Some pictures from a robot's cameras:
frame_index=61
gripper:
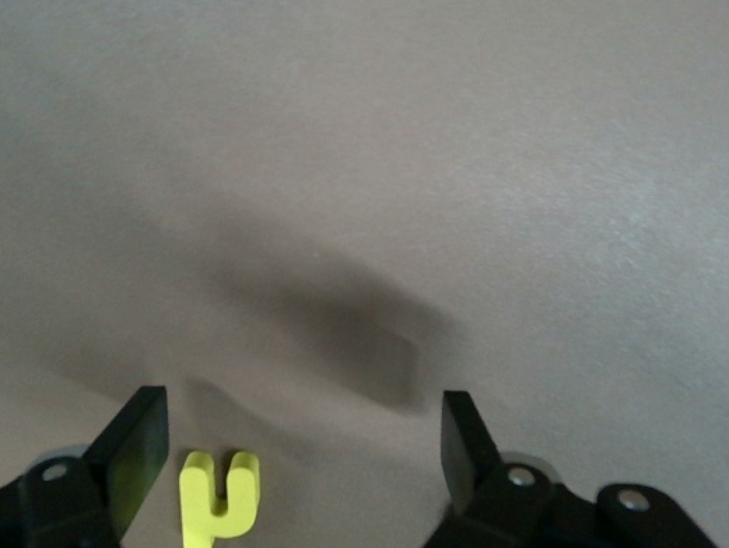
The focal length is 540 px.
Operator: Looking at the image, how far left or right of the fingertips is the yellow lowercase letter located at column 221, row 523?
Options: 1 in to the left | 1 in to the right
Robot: 1 in to the left
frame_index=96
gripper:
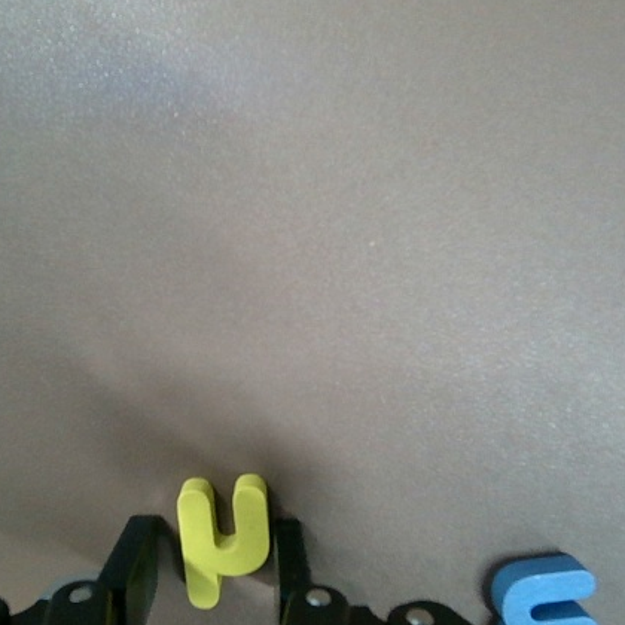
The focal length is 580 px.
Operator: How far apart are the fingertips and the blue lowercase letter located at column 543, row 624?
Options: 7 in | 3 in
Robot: 3 in
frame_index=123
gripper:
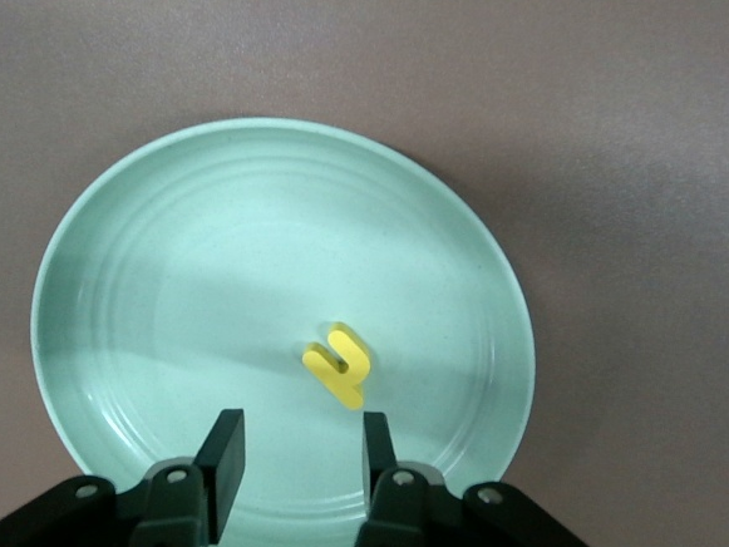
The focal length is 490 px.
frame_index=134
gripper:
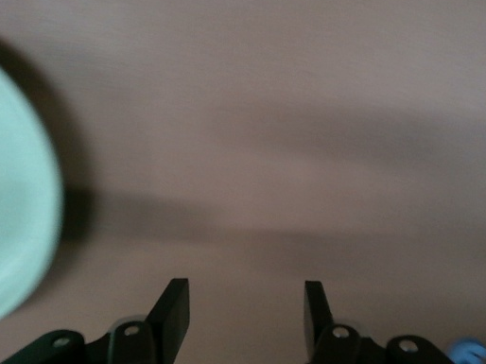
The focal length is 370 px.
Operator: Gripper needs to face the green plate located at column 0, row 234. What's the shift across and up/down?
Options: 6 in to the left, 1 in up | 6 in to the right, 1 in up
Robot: 6 in to the left, 1 in up
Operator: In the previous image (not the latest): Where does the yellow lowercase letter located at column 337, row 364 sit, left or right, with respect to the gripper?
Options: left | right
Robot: right
